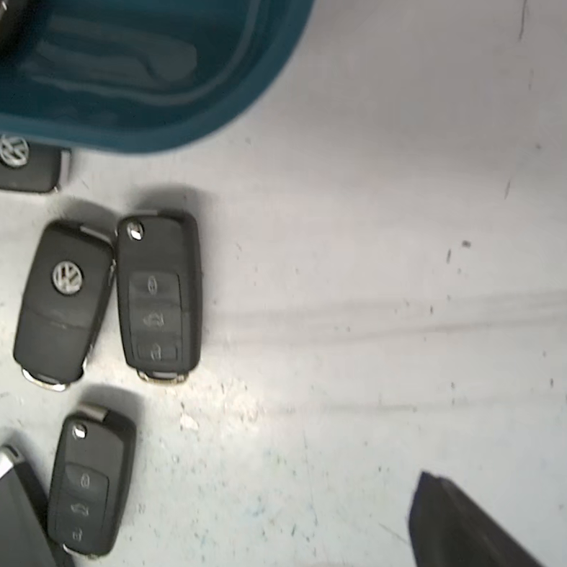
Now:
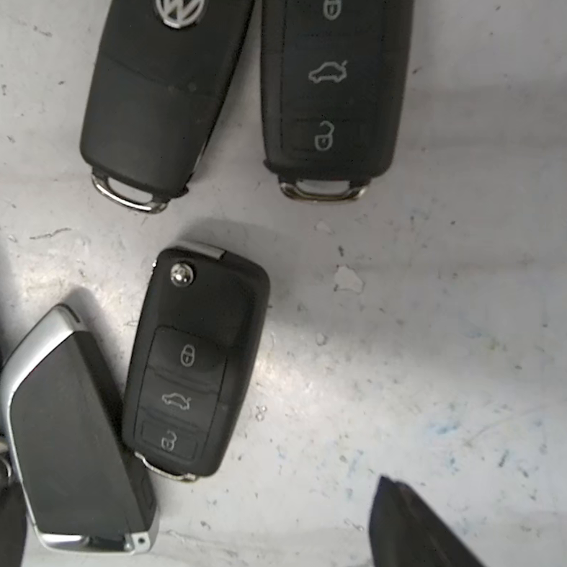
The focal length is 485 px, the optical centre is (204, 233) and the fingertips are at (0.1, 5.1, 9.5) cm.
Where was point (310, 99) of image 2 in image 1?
[146, 332]
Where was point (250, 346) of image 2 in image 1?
[127, 470]
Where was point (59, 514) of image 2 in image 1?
out of view
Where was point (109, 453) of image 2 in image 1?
[40, 544]
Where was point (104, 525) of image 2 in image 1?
out of view
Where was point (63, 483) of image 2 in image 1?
[9, 566]
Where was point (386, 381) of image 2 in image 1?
[217, 484]
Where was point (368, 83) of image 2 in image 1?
[176, 326]
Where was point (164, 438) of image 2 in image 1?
[74, 533]
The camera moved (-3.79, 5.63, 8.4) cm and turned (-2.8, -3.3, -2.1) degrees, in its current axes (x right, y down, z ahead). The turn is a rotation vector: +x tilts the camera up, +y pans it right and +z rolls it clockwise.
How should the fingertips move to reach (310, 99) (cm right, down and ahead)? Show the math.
Same point in image 1: (146, 332)
Lens distortion: small, but non-square pixels can throw off triangulation
Depth by eye ≈ 11.3 cm
Right of the camera ≈ 2.5 cm
Down from the camera ≈ -2.9 cm
Offset = (right, down, depth) - fingertips = (2.5, -2.9, 11.3) - (0.1, 5.1, 9.5) = (2.4, -8.0, 1.8) cm
Between the fingers? no
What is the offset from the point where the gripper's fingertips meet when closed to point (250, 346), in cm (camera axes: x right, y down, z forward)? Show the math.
Same point in image 1: (127, 470)
Lens distortion: small
Corrected for the turn = (127, 470) rotated by (2.8, 3.3, 2.1) degrees = (149, 437)
Shift in x = 149 - 250 = -101 px
Pixels from centre = 149 - 204 = -55 px
Depth = (focal length × move right - pixels from centre × move ahead) / shift = (485 × (-3.79) - (-55) × 8.4) / (-101) = (-1838.15 - (-462)) / (-101) = -1376.15 / (-101) = 13.6 cm
Right of the camera ≈ 1.3 cm
Down from the camera ≈ 3.0 cm
Offset = (right, down, depth) - fingertips = (1.3, 3.0, 13.6) - (0.1, 5.1, 9.5) = (1.2, -2.1, 4.1) cm
Between the fingers? no
